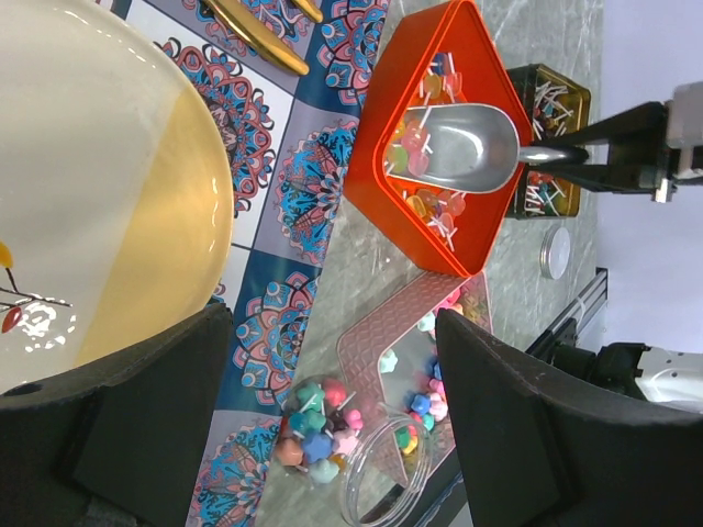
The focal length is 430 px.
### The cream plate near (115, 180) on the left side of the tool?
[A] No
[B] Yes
[B]

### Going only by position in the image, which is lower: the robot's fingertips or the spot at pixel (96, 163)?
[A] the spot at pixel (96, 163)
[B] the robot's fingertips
[B]

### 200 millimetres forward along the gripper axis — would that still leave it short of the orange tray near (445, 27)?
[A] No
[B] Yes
[B]

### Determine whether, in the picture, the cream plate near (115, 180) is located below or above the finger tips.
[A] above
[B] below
[A]

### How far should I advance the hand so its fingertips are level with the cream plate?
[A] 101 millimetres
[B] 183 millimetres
[A]

